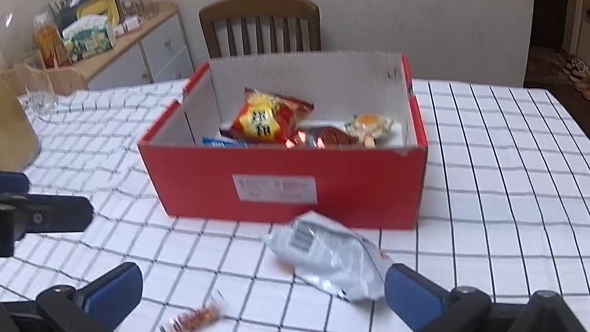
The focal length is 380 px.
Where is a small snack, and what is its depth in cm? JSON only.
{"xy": [369, 128], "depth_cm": 45.6}
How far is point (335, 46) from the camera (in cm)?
124.2
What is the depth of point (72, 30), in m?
0.927
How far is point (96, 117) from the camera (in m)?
0.688
